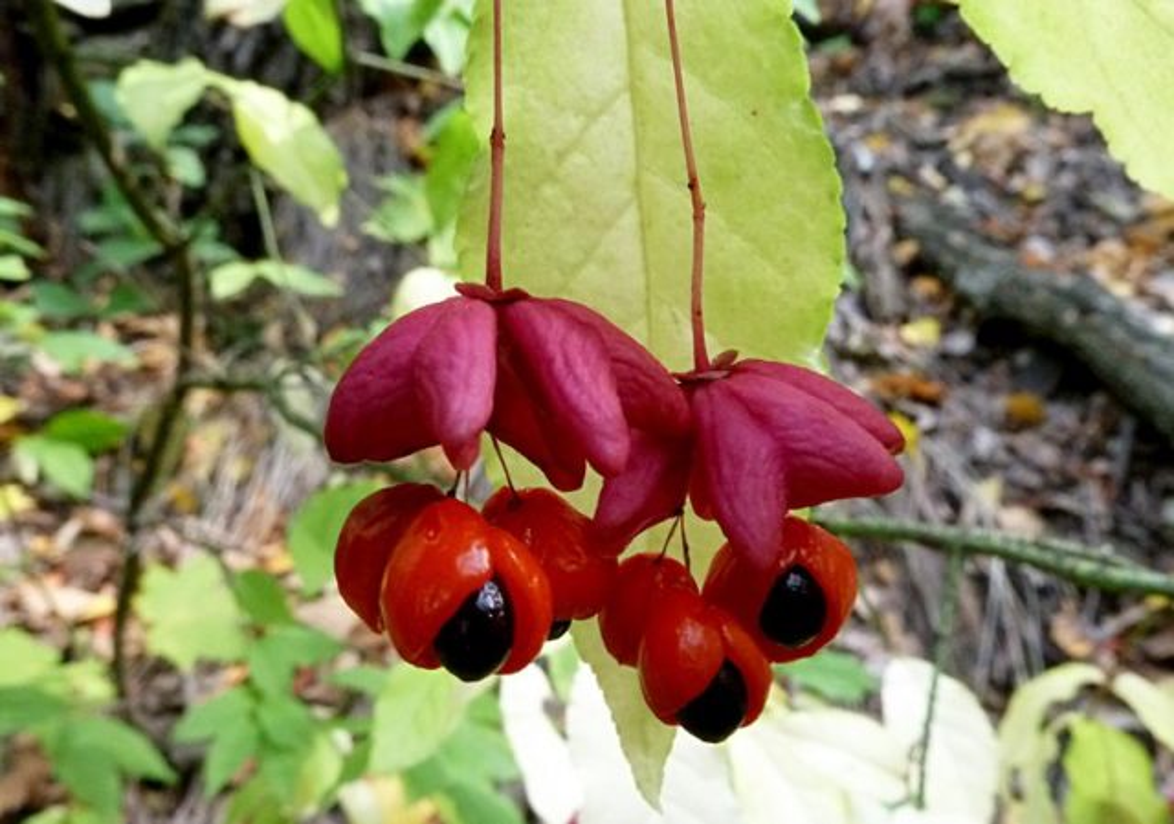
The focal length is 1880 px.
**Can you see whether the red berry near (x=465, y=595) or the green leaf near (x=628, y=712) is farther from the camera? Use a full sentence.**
Between the green leaf near (x=628, y=712) and the red berry near (x=465, y=595), the one that lies farther from the camera is the green leaf.

